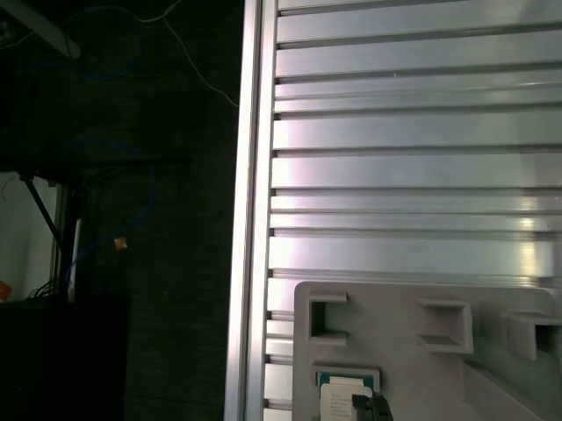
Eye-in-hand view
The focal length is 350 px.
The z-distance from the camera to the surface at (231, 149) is 46.0 inches.
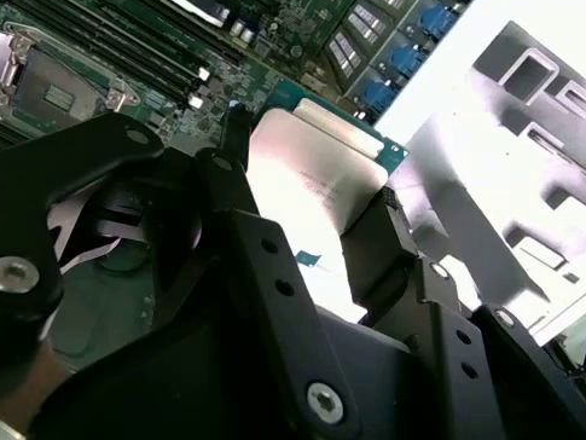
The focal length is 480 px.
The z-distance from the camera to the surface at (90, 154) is 3.7 inches.
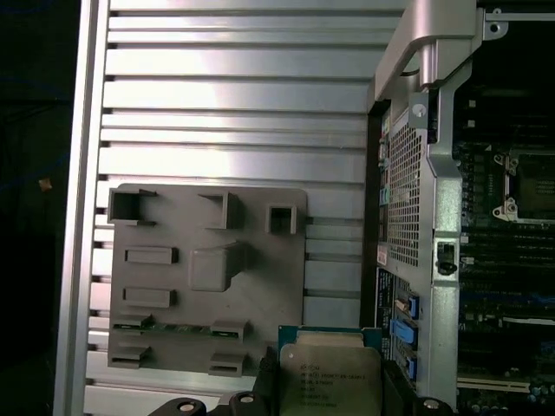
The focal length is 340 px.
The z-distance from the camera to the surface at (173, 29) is 15.8 inches.
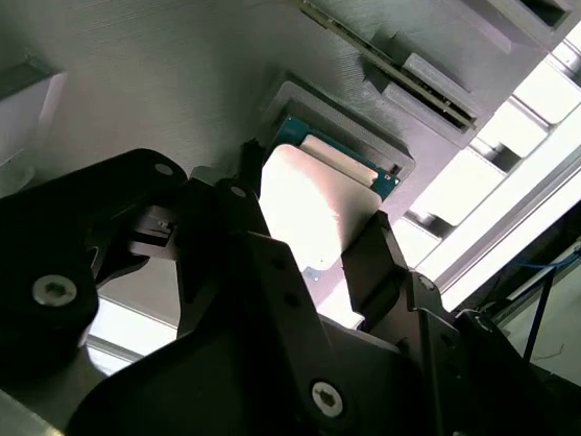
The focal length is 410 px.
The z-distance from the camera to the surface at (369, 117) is 6.1 inches.
